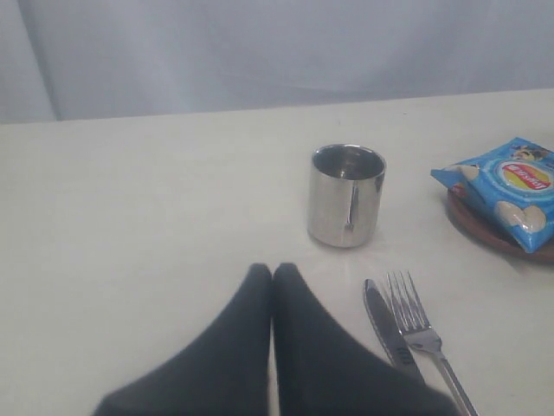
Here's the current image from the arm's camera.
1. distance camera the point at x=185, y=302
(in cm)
34.2 cm
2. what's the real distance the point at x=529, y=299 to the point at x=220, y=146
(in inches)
15.4 in
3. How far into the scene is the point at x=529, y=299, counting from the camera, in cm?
34.8 cm
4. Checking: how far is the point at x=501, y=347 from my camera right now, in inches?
12.2 in
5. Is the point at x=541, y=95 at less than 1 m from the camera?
yes
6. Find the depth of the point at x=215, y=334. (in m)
0.078 m
